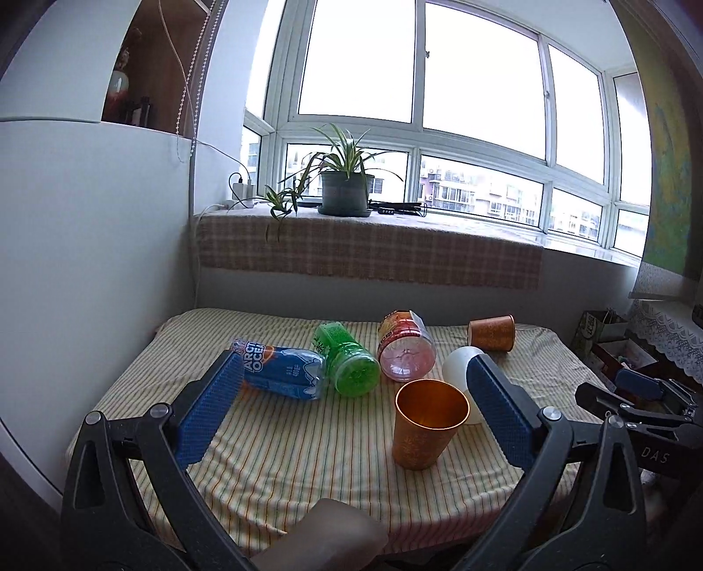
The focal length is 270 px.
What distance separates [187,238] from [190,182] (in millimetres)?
142

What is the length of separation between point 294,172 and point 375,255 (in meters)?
0.90

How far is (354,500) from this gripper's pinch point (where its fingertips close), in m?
0.18

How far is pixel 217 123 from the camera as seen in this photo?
60.3 centimetres

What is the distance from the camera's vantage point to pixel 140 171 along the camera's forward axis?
1.213 ft

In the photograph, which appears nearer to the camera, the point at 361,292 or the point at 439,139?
the point at 361,292

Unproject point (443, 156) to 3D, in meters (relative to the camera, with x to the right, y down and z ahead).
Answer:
(0.471, -0.631, 1.255)

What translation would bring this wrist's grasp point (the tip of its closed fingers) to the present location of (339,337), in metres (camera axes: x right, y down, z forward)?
(-0.019, 0.050, 0.248)

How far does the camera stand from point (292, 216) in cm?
59.2

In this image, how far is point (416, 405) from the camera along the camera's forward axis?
0.855ft

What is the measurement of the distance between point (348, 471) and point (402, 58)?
162.8cm

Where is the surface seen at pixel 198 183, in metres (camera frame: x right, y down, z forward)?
(-0.394, -0.242, 0.583)

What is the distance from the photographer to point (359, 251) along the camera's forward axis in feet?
2.01

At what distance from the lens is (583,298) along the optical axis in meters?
0.67

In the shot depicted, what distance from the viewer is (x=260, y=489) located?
0.19 m

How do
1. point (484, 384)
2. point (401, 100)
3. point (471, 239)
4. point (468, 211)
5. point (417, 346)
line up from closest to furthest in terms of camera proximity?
point (484, 384) < point (417, 346) < point (471, 239) < point (401, 100) < point (468, 211)

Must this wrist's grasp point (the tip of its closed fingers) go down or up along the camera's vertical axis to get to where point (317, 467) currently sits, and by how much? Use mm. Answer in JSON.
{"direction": "down", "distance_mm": 158}

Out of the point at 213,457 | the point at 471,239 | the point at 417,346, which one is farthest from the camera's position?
the point at 471,239

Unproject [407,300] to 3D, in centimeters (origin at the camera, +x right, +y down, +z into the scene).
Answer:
(13.1, 5.3, 64.6)

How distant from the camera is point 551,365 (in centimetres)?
39.9

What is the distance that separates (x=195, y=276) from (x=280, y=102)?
1.00 m

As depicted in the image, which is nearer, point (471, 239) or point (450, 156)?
point (471, 239)

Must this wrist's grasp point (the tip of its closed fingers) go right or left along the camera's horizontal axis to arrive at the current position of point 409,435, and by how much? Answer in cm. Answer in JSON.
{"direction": "right", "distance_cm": 5.1}

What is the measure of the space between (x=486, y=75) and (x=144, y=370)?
188.7 cm

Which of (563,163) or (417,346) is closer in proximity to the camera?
(417,346)

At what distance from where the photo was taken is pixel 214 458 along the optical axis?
21.0 centimetres

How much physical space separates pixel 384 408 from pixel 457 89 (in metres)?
1.55
